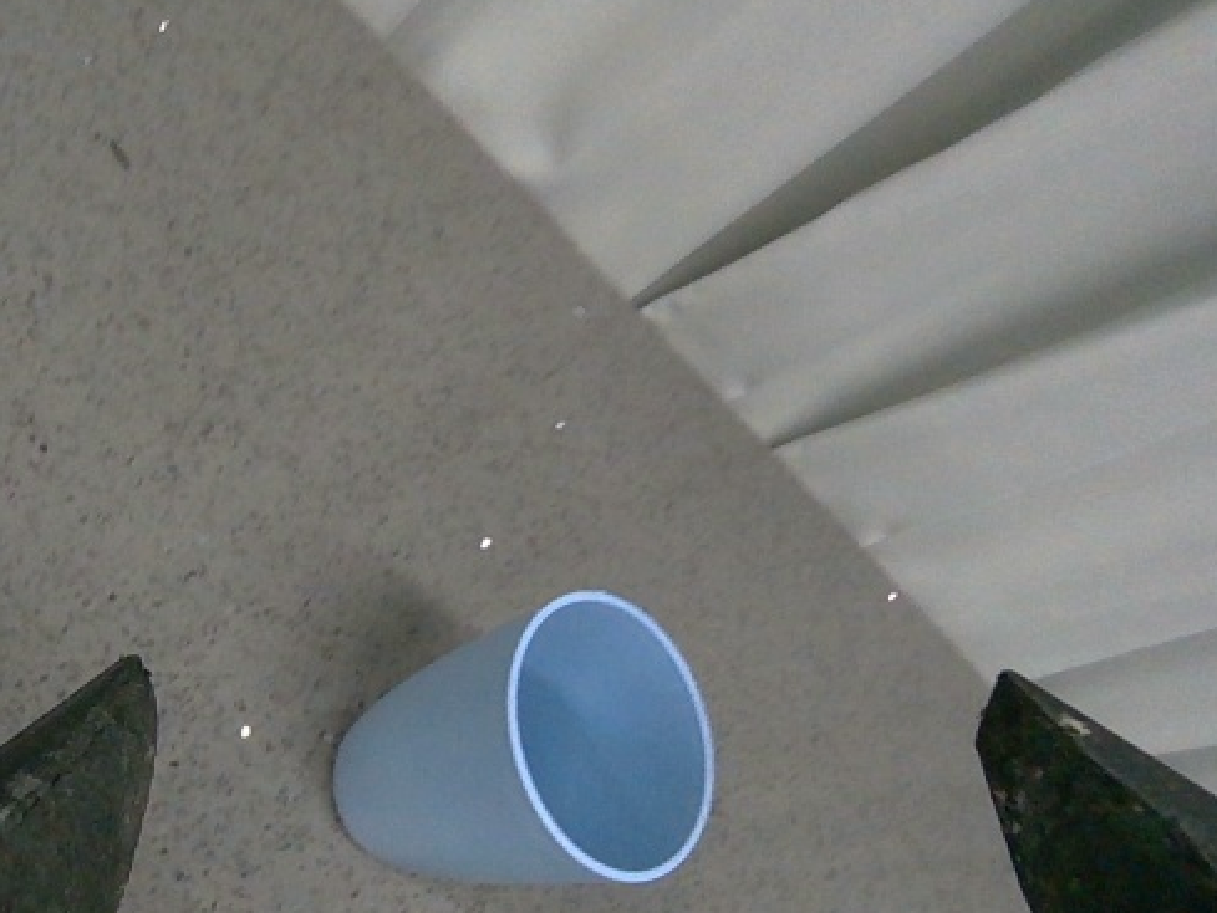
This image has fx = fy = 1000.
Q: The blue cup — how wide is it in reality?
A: 7.3cm
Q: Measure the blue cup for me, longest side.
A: 11.2cm
